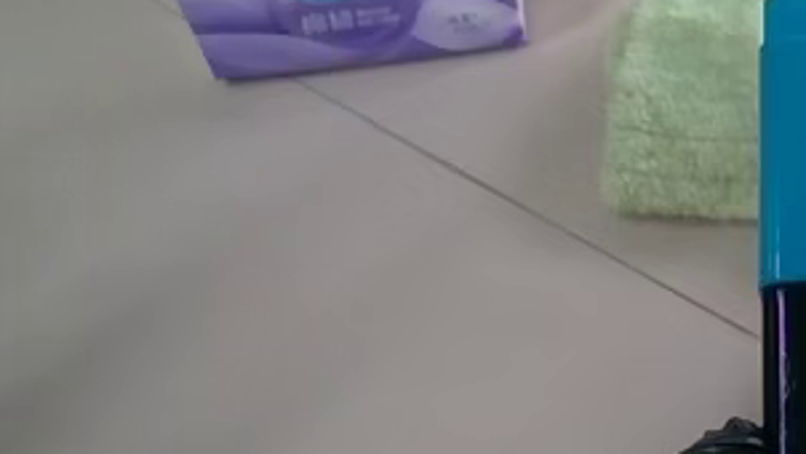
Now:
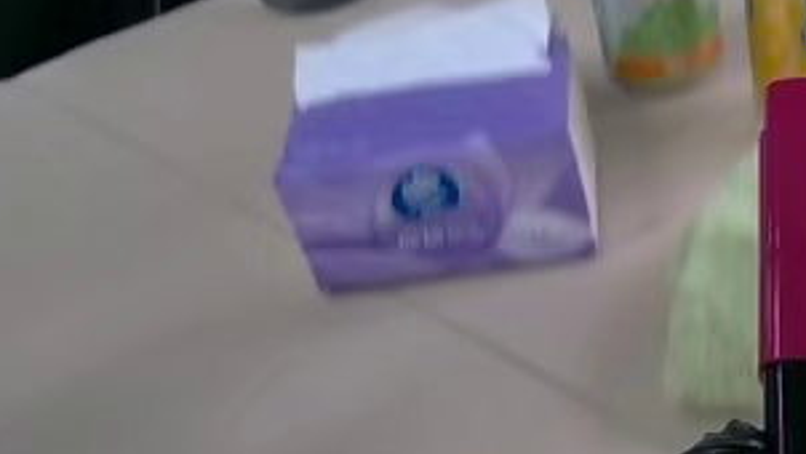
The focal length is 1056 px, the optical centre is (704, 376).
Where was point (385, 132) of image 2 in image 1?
out of view
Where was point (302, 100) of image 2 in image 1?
out of view
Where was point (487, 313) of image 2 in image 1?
[404, 107]
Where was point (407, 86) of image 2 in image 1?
out of view
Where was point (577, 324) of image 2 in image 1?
[504, 121]
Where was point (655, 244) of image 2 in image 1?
[587, 33]
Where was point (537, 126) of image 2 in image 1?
out of view
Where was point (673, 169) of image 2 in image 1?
out of view
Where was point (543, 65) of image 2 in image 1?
out of view
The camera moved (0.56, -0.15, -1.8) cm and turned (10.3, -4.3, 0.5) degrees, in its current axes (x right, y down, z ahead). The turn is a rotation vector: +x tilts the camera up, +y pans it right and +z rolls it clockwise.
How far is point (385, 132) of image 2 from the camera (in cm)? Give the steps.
In image 1: out of view, so can't triangulate
Depth by eye ≈ 40.5 cm
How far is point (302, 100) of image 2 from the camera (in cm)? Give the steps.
In image 1: out of view, so can't triangulate
Depth by eye ≈ 42.7 cm
